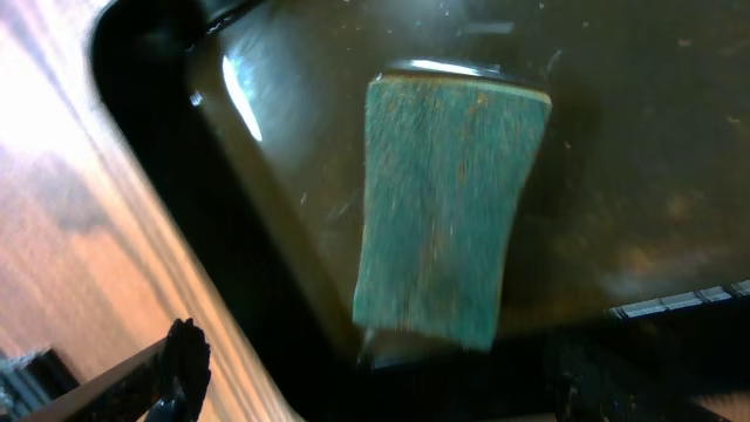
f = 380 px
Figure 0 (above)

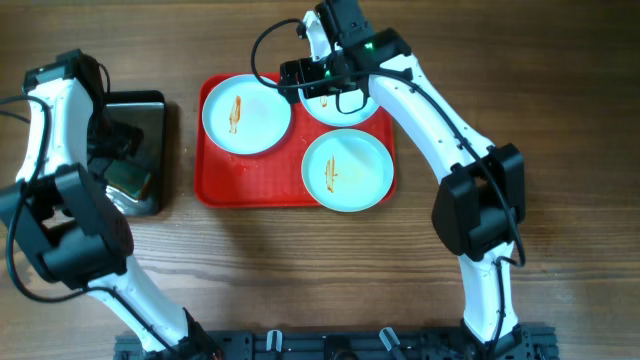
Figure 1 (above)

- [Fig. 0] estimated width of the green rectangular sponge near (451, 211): 5 cm
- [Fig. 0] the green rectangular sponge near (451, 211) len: 11 cm
